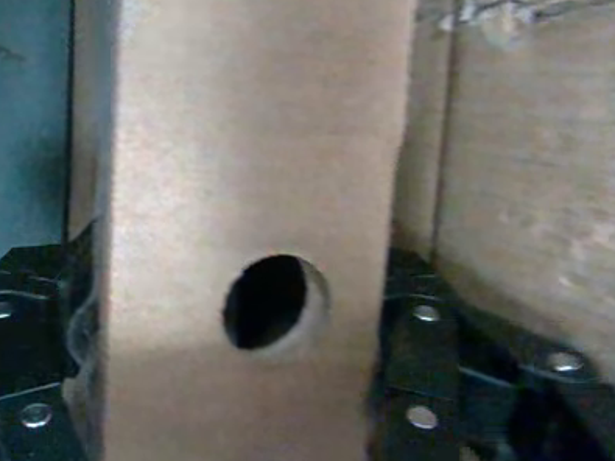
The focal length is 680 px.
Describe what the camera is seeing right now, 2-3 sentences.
A brown cardboard face with a round hole fills the middle of the view, close to the camera. Black gripper parts with silver fasteners are on both sides of it. There's a rough tan surface on the right and a strip of blue-green on the left.
Depth check: which is nearer the camera, the point at (56, 447) or the point at (354, 379)?
the point at (56, 447)
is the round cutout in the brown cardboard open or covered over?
It's open, with a dark interior showing through.
How far into the scene is the point at (338, 52), counting from the camera?
11.5 centimeters
The cardboard box at (245, 136) is how far from the camera?
11.1 centimeters
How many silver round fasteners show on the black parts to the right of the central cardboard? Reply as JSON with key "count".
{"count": 3}
